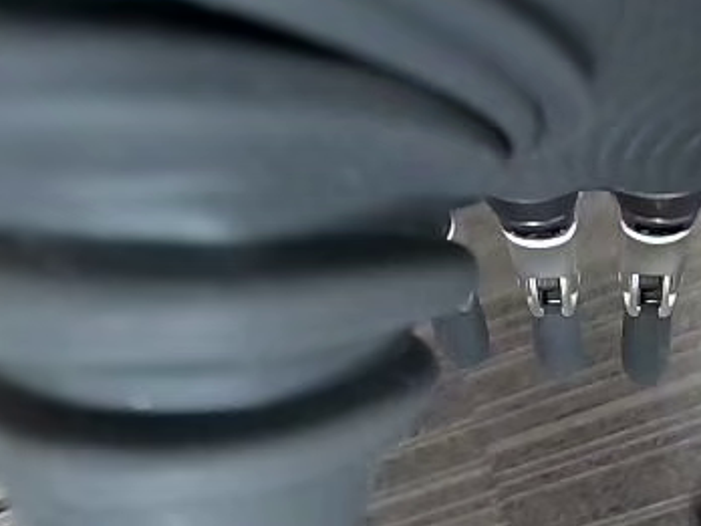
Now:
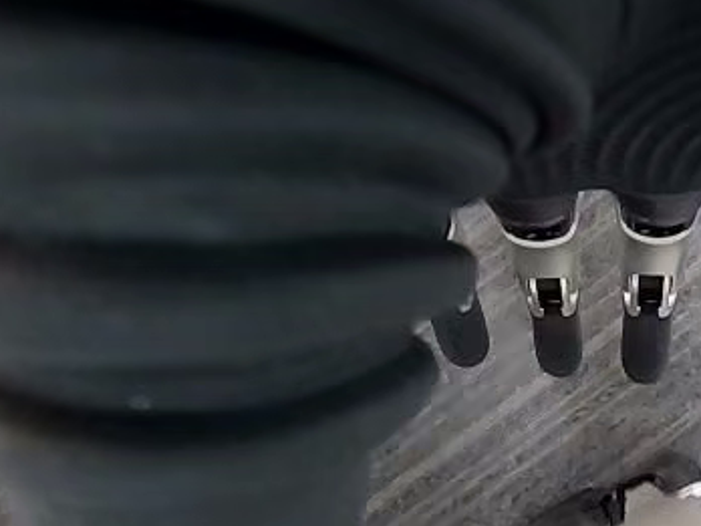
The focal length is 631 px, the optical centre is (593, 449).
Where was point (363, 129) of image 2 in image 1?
on the gripper
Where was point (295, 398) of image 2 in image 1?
on the gripper
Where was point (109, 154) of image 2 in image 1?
on the gripper
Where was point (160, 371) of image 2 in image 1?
on the gripper
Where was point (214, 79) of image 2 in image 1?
on the gripper
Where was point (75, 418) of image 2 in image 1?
on the gripper
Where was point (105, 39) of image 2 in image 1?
on the gripper
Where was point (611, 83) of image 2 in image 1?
on the gripper
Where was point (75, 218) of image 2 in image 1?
on the gripper
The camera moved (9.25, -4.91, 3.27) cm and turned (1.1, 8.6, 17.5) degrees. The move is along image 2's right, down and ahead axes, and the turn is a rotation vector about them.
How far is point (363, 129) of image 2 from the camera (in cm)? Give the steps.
In image 1: it moves with the camera, so can't triangulate
Depth by eye ≈ 5.0 cm
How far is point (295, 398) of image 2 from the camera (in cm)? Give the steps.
In image 1: it moves with the camera, so can't triangulate
Depth by eye ≈ 5.5 cm
